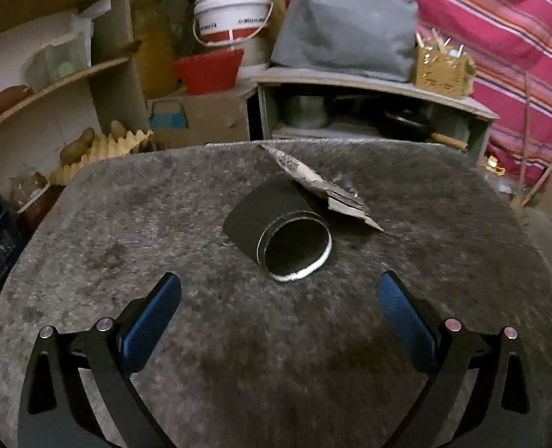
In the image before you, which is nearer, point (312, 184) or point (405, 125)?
point (312, 184)

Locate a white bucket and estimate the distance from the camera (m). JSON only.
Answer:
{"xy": [231, 13], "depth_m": 0.582}

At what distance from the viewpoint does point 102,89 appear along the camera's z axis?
1.871 feet

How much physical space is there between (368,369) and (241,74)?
0.864 meters

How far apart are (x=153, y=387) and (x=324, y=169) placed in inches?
11.62

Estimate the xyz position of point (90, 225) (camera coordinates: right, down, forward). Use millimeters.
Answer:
(-240, 7, 246)

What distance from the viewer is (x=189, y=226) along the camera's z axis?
24.0 cm

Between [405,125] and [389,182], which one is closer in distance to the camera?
[389,182]

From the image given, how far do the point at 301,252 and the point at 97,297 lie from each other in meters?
0.196

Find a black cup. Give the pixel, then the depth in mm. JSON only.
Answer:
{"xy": [282, 232], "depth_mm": 162}

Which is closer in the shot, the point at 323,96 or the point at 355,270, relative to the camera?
the point at 355,270

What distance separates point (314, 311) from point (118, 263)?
0.192m

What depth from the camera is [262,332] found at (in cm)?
16.0

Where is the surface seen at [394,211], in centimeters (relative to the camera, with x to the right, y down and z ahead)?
(12.8, -1.2, 23.8)

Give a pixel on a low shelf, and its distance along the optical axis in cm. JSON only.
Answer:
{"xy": [356, 84], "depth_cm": 55.0}

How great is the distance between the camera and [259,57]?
29.24 inches

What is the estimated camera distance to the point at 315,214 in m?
0.166

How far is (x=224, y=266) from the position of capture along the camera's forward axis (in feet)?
0.669

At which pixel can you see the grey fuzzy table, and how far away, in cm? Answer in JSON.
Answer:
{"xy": [160, 232], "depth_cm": 23.7}

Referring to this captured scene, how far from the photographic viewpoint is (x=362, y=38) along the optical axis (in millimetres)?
514

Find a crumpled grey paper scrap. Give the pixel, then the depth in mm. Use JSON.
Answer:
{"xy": [317, 181], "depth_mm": 167}

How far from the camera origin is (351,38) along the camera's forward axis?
53.2 cm
